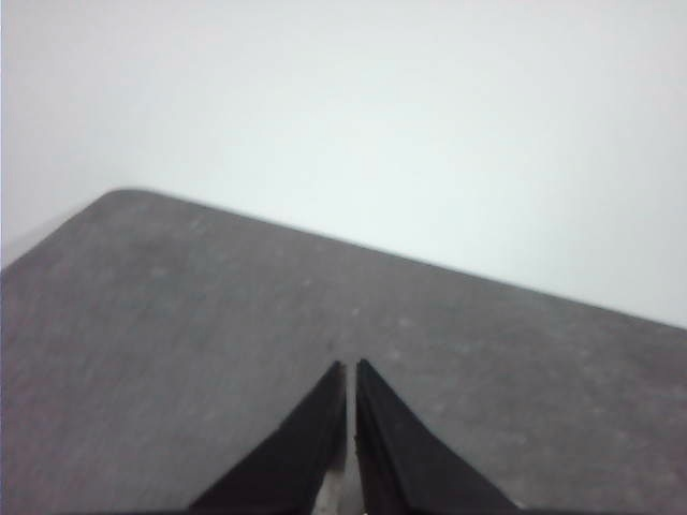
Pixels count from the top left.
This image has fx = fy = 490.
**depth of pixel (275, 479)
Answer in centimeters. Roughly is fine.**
7 cm

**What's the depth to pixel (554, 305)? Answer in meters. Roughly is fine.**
0.79 m

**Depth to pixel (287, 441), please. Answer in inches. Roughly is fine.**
3 in

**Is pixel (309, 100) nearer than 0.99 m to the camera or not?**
yes

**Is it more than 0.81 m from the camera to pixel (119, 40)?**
no

